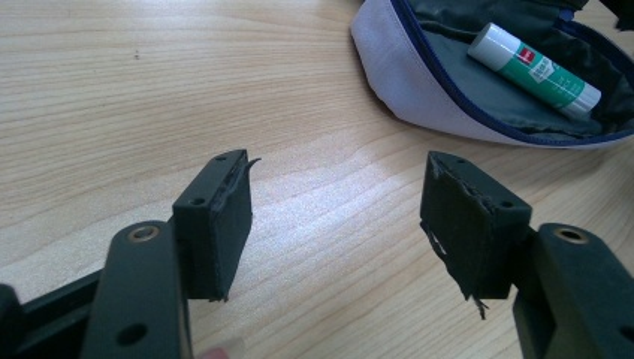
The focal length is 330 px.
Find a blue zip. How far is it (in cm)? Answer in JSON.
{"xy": [579, 30], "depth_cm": 27.1}
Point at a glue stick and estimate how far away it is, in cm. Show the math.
Position in the image: (495, 48)
Edge pixels: (477, 37), (590, 108)
Span in the image = √((590 − 477)² + (108 − 37)²) = 133 px
True span ≈ 9.9 cm
Depth = focal length × true span ÷ span in the image = 330 × 9.9 ÷ 133 = 24.6 cm
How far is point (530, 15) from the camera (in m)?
0.267
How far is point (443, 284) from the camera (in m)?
0.150
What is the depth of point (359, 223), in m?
0.152
